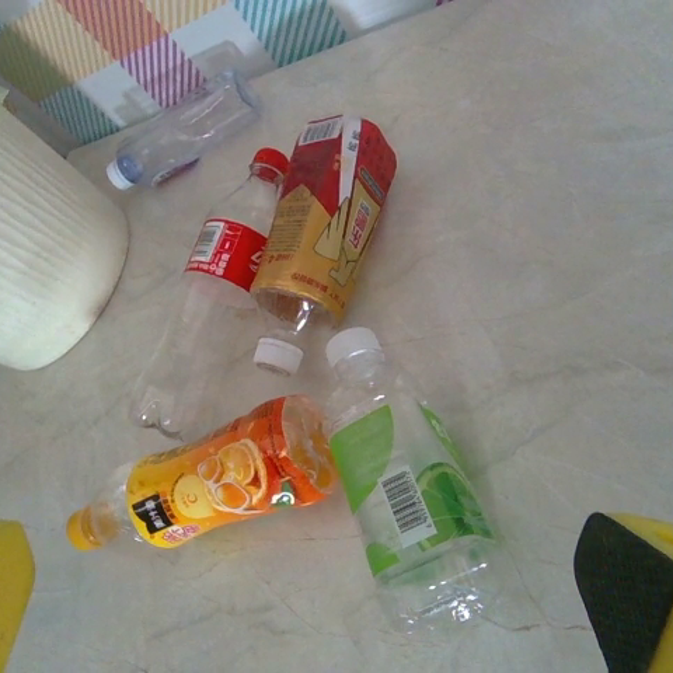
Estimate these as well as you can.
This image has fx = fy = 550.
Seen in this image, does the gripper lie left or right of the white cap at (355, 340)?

left

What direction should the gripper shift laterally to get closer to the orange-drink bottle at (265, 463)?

left

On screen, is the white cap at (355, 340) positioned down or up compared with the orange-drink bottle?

up

